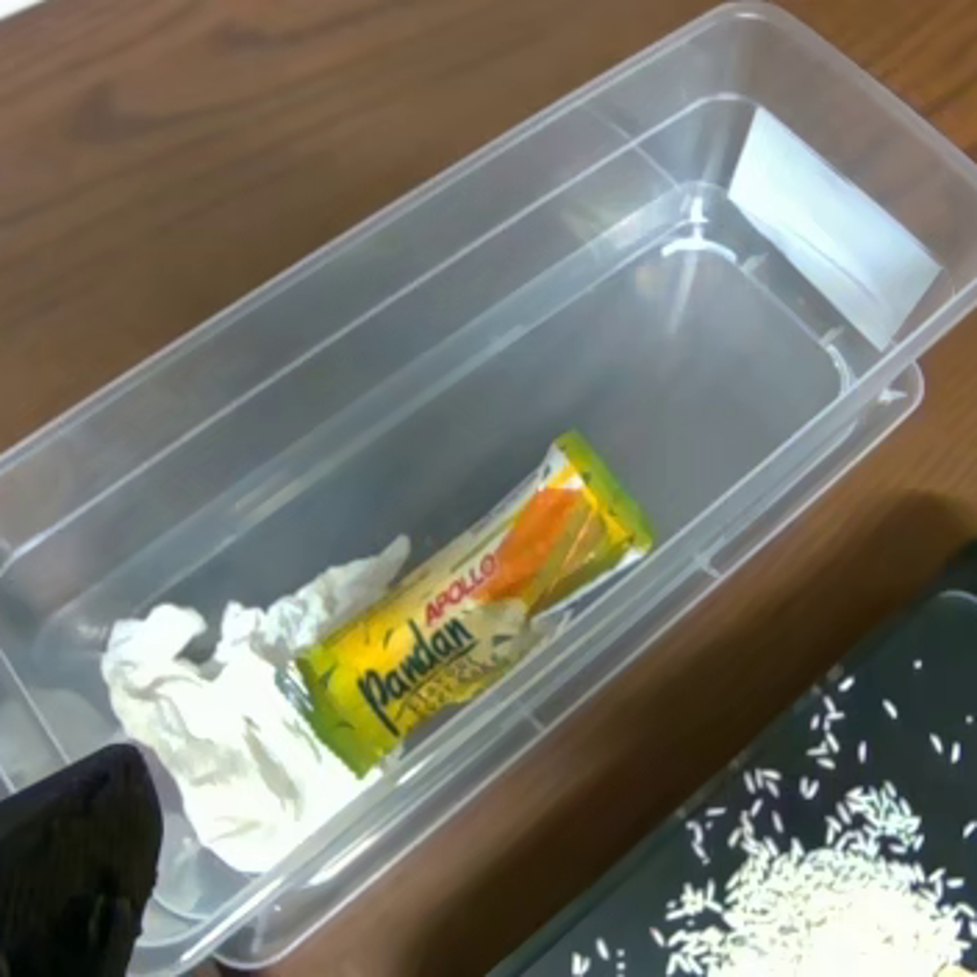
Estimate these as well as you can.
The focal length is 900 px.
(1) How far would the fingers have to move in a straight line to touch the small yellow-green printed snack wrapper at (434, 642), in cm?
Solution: My estimate: 21.1 cm.
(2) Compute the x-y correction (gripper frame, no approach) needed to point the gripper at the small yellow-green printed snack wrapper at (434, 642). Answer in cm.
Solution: Move the gripper 5.1 cm to the left and 9.8 cm down.
